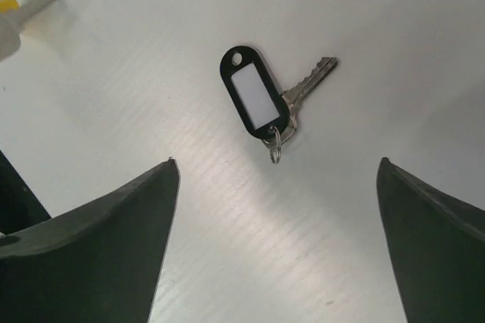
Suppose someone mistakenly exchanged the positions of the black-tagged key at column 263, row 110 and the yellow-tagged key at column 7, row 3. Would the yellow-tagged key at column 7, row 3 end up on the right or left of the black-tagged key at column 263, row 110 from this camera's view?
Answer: Right
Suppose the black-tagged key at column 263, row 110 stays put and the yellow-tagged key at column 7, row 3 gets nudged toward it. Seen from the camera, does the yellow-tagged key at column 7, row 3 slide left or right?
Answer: Right
